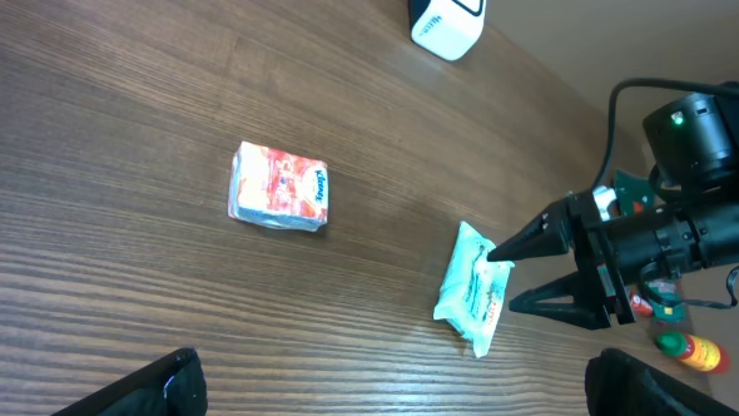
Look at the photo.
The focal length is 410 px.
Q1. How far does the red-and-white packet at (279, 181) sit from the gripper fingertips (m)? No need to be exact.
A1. 0.24

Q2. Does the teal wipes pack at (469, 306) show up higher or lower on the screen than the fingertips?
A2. higher

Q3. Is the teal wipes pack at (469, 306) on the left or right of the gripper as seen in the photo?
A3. right

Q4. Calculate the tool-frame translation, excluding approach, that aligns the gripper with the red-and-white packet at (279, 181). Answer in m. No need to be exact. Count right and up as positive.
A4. -0.09, -0.03

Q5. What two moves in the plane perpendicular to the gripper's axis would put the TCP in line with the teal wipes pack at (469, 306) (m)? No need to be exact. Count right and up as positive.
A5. 0.07, -0.18

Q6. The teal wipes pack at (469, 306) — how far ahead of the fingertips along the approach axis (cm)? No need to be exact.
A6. 26

